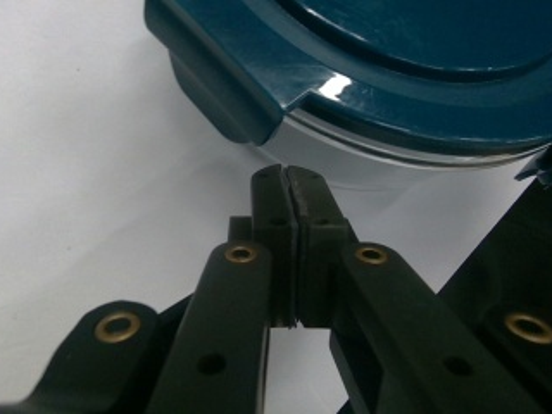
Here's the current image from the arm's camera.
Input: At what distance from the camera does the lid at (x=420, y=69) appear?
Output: 9.9 centimeters
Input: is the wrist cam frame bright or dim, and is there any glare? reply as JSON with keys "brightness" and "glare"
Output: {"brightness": "dim", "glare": true}
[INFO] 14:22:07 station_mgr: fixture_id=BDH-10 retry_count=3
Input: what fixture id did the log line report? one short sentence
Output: The fixture id in the log is BDH-10.
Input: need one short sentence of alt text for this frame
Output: A black robot gripper points toward a round container with a blue lid on a white surface.
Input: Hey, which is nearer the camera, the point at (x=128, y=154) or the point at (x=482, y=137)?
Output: The point at (x=482, y=137)
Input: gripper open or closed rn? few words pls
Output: Closed, fingertips together
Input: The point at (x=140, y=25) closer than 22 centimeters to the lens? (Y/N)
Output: Y
